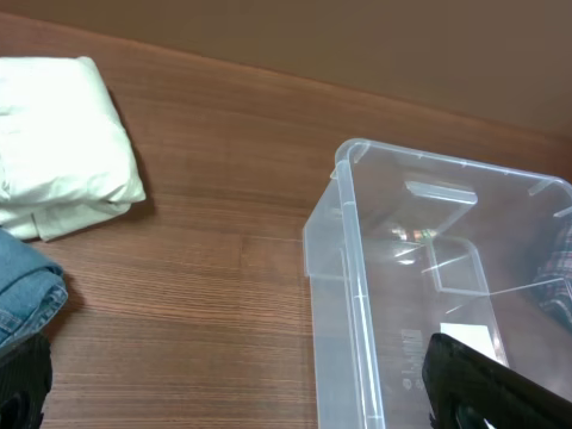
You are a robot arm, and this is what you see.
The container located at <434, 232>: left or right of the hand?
right
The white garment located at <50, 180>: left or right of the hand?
left
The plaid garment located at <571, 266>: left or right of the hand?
right
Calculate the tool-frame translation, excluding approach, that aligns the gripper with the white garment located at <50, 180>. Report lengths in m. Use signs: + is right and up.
(-0.169, -0.050)
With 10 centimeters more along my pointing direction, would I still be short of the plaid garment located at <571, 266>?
yep
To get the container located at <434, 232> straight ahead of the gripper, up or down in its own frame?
down
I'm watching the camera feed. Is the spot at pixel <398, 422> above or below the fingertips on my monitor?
below
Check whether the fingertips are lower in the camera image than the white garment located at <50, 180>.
yep
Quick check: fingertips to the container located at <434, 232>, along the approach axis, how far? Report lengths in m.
0.345
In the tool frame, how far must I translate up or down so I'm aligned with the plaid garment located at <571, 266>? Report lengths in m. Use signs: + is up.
-0.136
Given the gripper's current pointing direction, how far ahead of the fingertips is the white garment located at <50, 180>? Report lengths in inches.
9.8
